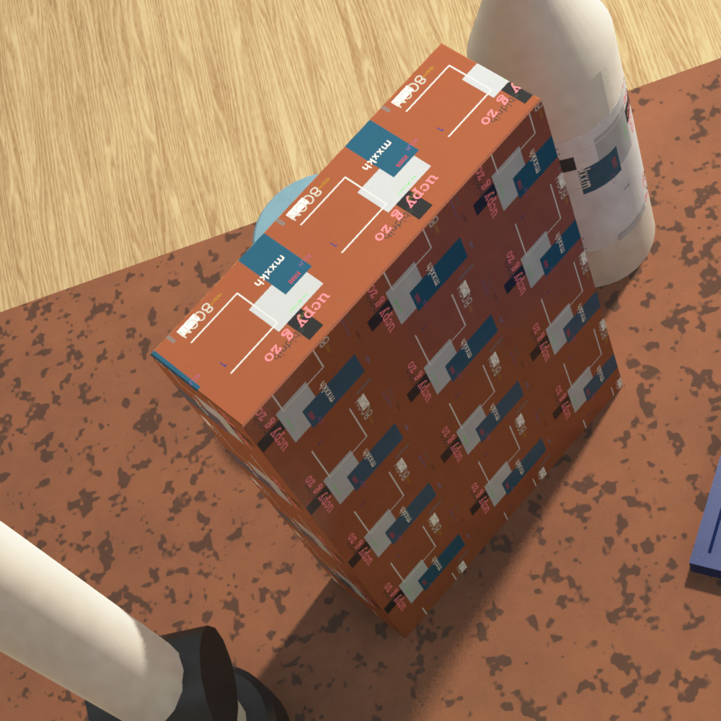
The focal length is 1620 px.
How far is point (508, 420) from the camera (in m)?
0.84
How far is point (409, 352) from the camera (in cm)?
73.0
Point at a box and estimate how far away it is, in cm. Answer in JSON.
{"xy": [407, 339], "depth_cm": 72.3}
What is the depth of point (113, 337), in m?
1.04
